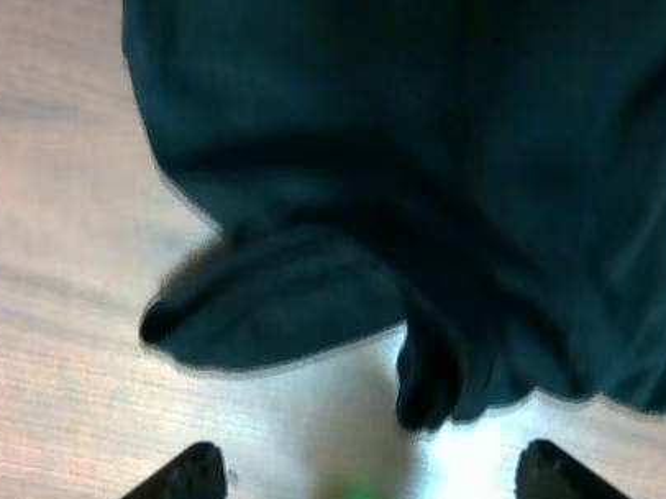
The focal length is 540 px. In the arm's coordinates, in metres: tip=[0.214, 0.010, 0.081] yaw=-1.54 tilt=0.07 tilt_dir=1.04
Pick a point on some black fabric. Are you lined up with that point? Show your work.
Black fabric: pixel (556, 171)
Spot straight below the gripper: (385, 281)
Error right in the image: about 0.051 m
Error up in the image: about 0.034 m
Image right, in the arm's axes = (cos(yaw), sin(yaw)) = (cos(-1.54), sin(-1.54)) = (0.031, -1.000)
Image up, in the arm's axes = (-sin(yaw), cos(yaw)) = (1.000, 0.031)
Move = error right * image right + error up * image up = 0.051 * (0.031, -1.000) + 0.034 * (1.000, 0.031) = (0.036, -0.050) m
Goal = tip + move = (0.214, 0.010) + (0.036, -0.050) = (0.250, -0.040) m
Distance to move = sqrt(0.036^2 + (-0.050)^2) = 0.062 m
Lined up (within 0.02 m)? 0.062 >= 0.02, so no
